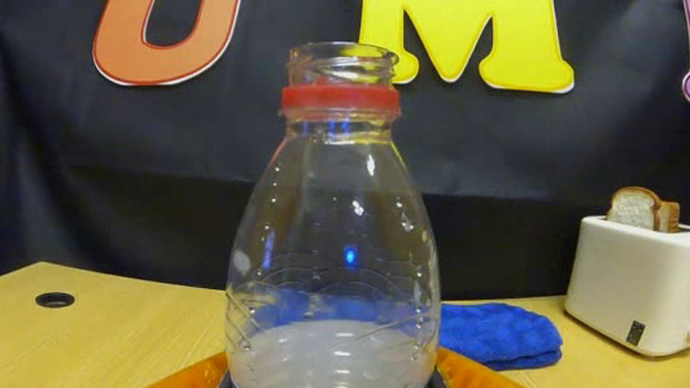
Is the point at (555,212) more than 95 cm from where the picture was taken?
Answer:
No
between the point at (291,297) and the point at (250,171) which is further from camera
Answer:
The point at (250,171)
Estimate the distance from the camera to the point at (202,104). Answer in centimetres.
Answer:
54.8 cm
The point at (411,269) or the point at (512,219): which one is nearer the camera?
Answer:
The point at (411,269)
Is it more than 100 cm from the camera to the point at (92,235)?
Answer:
No
